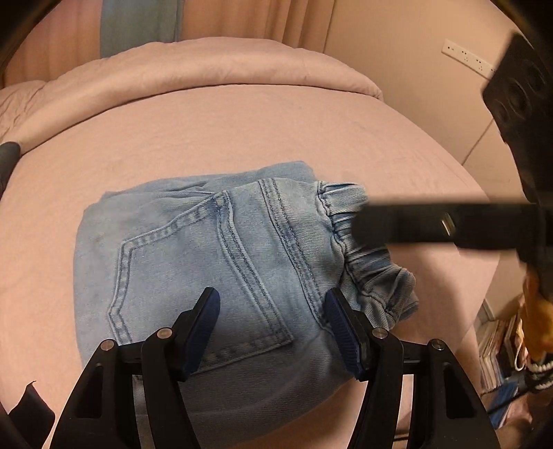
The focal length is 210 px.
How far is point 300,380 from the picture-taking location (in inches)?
3.79

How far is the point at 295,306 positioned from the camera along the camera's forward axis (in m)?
0.119

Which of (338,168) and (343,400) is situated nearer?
(343,400)

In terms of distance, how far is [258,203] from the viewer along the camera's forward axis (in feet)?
0.436

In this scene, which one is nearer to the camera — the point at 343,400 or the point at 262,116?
the point at 343,400

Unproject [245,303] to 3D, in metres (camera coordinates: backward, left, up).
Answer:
(-0.118, 0.018, -0.038)

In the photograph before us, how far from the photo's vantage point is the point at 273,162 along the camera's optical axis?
0.770 ft

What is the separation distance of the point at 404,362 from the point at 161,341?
0.091 metres

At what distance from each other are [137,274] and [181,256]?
0.114 ft

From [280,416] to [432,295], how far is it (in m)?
0.177

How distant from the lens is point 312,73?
1.559 feet

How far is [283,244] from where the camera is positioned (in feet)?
0.421

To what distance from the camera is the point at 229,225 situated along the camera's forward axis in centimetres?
13.2

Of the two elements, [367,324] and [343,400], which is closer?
[367,324]

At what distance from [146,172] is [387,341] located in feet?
0.824

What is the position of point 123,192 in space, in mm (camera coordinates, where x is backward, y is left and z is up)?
(-156, 140, 40)

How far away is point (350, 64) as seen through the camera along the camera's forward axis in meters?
0.868
